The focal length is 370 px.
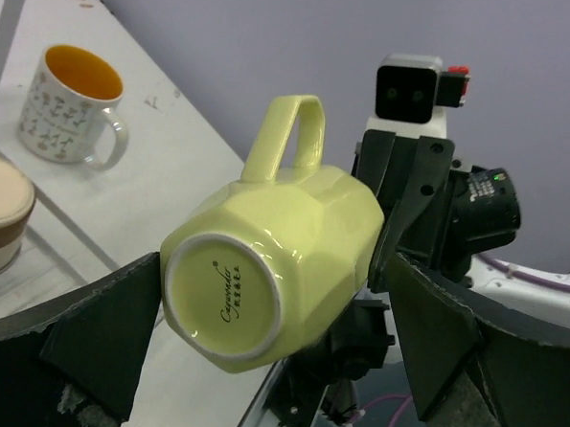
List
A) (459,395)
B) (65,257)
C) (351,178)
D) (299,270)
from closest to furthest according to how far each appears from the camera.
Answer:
1. (459,395)
2. (299,270)
3. (351,178)
4. (65,257)

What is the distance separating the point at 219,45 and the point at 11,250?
56.3 centimetres

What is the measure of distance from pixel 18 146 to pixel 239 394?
40.7 cm

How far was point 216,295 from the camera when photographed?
0.129m

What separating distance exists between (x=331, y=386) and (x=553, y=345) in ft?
1.763

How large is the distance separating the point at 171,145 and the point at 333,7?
360 millimetres

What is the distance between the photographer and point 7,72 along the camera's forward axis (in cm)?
50.3

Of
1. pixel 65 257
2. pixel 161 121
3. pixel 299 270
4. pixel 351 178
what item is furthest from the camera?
pixel 161 121

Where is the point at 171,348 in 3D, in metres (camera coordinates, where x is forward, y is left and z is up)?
(0.438, 0.134, -0.159)

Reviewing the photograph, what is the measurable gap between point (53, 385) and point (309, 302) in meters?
0.075

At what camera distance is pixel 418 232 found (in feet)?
0.775

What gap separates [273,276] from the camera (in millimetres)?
118

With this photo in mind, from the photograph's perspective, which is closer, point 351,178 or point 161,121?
point 351,178

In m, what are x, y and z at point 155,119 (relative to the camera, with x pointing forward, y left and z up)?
(0.648, 0.223, 0.162)

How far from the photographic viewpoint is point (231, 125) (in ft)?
2.591

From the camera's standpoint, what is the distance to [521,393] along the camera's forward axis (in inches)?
2.51

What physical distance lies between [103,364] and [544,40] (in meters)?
0.670

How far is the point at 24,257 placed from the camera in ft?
1.283

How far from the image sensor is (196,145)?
681 mm

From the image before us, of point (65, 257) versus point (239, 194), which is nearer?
point (239, 194)

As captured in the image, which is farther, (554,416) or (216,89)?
(216,89)

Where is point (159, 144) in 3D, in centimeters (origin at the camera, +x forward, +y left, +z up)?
(61.9, 20.6, 11.4)

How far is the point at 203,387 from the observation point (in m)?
0.437
